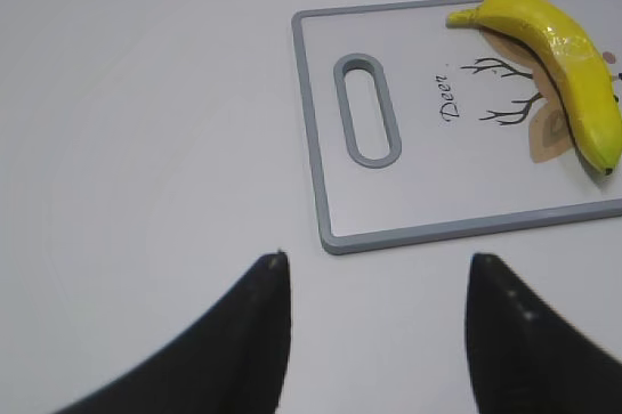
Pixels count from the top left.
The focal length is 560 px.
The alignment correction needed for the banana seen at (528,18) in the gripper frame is 12.5 cm to the right and 1.2 cm up.
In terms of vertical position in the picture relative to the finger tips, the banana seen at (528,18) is further up.
